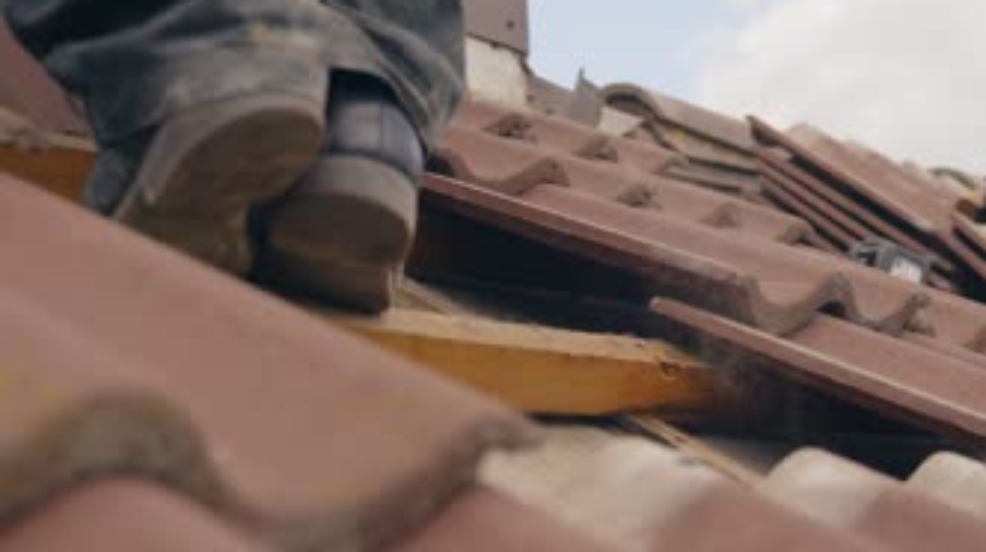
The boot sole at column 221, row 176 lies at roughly 1.61 metres from the camera.
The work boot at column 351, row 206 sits 1.66 metres from the camera.
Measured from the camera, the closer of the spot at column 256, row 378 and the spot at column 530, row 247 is the spot at column 256, row 378.
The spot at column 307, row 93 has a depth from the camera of 1.60 metres.
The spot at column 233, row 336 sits 1.36 metres from the camera.
